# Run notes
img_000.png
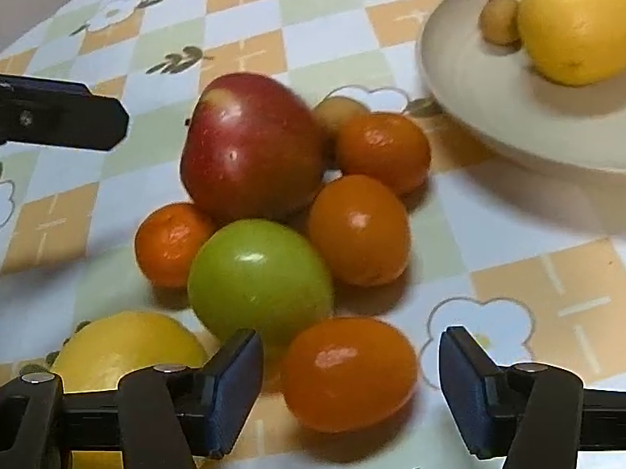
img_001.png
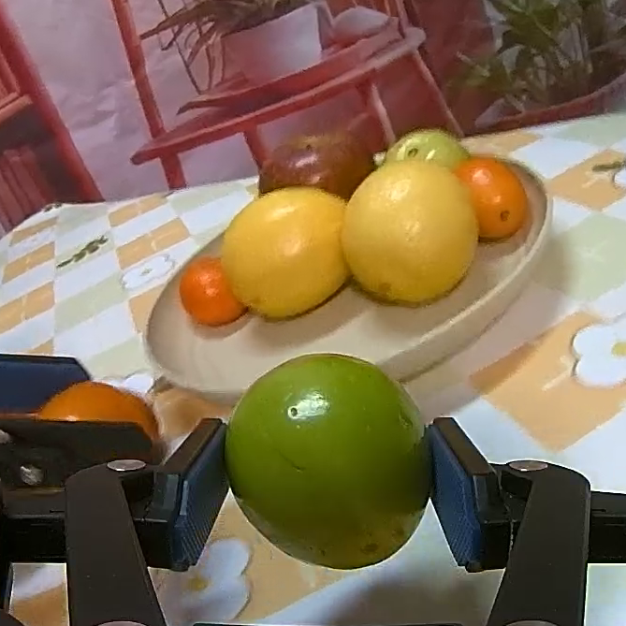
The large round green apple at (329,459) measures 3.8cm across.
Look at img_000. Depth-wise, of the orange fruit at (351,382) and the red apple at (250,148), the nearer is the orange fruit.
